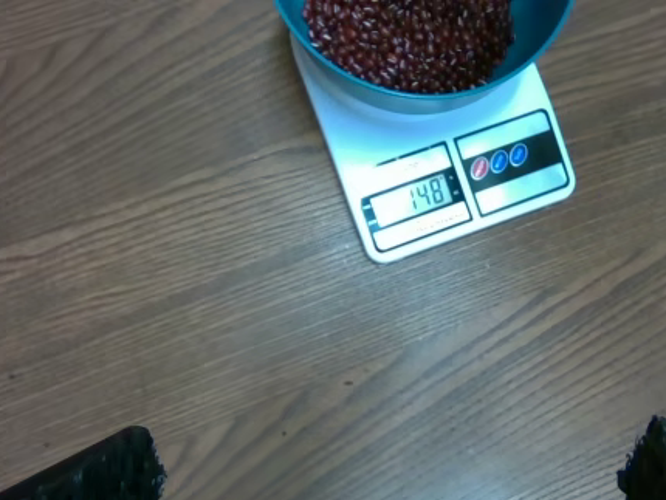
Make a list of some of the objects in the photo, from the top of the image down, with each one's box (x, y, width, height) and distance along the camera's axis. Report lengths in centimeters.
red bean: [302, 0, 212, 93], 29.8 cm
white digital kitchen scale: [293, 39, 282, 224], 33.4 cm

